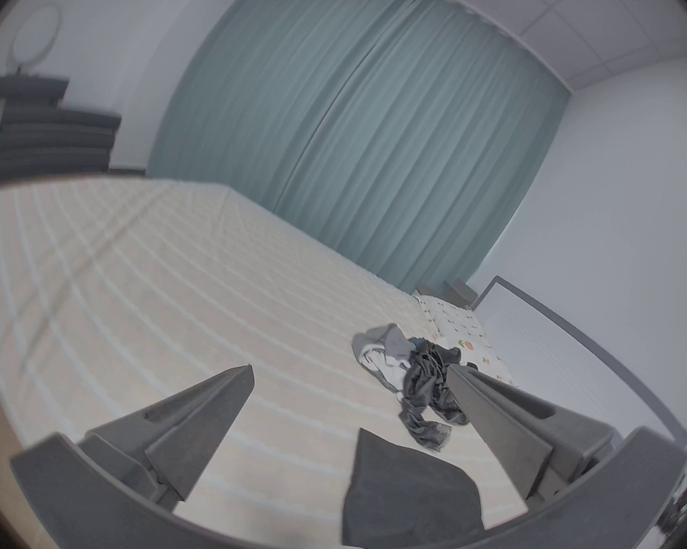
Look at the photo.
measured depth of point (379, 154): 139.8 centimeters
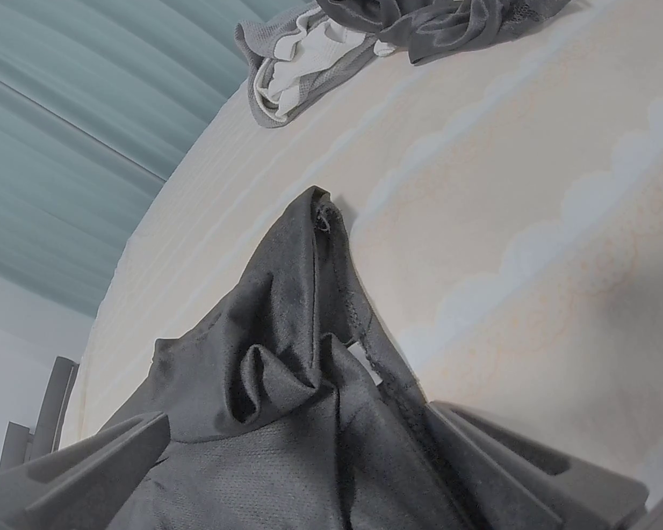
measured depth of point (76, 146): 104.1 centimeters
